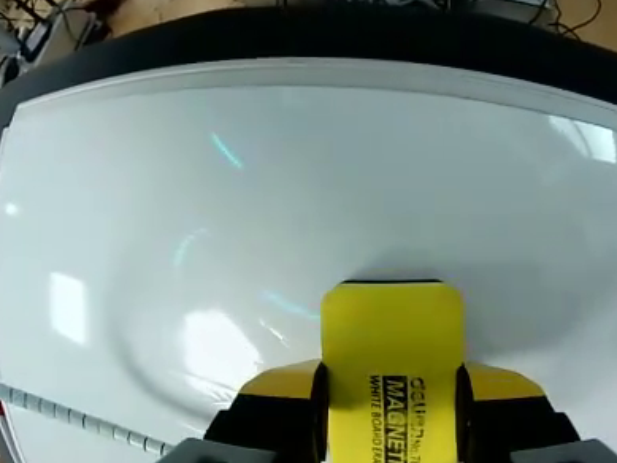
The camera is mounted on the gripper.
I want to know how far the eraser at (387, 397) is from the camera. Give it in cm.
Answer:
approximately 9 cm
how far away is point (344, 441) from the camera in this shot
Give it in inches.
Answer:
approximately 4 in
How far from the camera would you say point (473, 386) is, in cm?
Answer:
approximately 8 cm
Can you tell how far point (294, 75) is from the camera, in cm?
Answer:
approximately 15 cm
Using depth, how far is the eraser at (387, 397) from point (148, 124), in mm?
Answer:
approximately 180 mm
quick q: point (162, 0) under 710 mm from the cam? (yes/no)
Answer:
no
